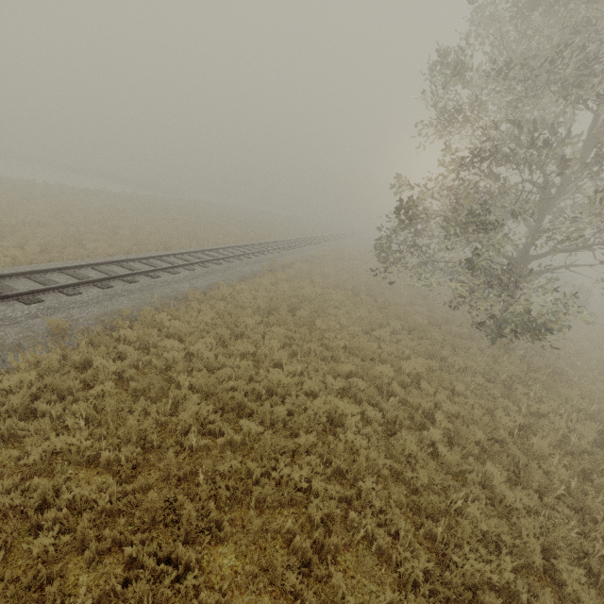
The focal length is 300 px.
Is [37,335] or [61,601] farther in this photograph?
[37,335]

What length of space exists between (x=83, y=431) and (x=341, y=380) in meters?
6.09

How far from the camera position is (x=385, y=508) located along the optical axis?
206 inches

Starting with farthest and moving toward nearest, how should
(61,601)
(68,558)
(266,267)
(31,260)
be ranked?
(266,267) > (31,260) > (68,558) > (61,601)

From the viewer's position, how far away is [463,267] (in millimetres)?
12516

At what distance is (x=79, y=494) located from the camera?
4.74m

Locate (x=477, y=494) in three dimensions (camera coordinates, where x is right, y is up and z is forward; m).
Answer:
(3.58, -3.95, 6.18)

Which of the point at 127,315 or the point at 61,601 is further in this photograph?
the point at 127,315

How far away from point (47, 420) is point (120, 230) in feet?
53.9

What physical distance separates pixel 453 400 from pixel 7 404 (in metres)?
10.7

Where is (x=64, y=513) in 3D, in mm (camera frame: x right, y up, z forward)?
(-3294, -2941, 4191)

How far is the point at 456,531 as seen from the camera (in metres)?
5.17

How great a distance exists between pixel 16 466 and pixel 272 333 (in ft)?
22.9

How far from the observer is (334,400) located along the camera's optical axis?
736 cm

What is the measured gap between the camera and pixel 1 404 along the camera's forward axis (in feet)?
18.6

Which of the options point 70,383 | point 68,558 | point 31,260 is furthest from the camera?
point 31,260

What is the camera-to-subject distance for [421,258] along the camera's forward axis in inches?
626

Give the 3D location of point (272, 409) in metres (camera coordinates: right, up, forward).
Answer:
(-0.67, -2.43, 6.85)

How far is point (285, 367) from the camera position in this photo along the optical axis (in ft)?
29.1

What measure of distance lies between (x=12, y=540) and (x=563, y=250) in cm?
1868

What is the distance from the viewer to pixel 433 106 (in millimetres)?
11102

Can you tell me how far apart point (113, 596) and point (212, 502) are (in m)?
1.44
